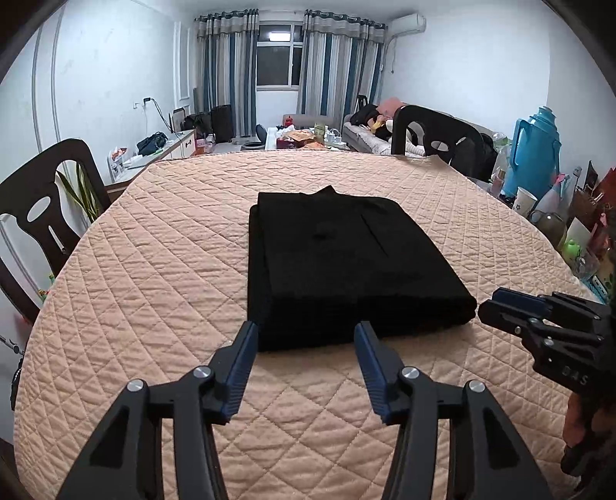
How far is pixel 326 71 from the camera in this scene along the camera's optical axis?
10.032ft

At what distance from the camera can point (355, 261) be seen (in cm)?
20.8

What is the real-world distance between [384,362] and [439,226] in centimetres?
32.7

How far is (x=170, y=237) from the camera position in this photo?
0.271 meters

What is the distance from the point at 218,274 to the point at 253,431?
155 mm

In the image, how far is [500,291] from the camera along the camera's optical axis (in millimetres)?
150

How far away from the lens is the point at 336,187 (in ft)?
1.315

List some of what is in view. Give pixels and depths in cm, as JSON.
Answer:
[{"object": "peach quilted tabletop", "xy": [154, 277], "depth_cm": 22.0}]

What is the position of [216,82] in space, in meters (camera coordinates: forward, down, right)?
(2.925, -3.097, -1.488)

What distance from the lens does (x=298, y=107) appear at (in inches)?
137.14

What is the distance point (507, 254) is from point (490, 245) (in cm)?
4.1

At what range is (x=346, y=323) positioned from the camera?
6.86 inches

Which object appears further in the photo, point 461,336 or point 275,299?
point 461,336

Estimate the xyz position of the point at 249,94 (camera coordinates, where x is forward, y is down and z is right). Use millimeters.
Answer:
(3175, -2902, -939)

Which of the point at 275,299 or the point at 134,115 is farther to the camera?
the point at 134,115

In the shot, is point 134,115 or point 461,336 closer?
point 461,336

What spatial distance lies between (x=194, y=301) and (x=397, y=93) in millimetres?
4264

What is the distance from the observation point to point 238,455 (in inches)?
4.40
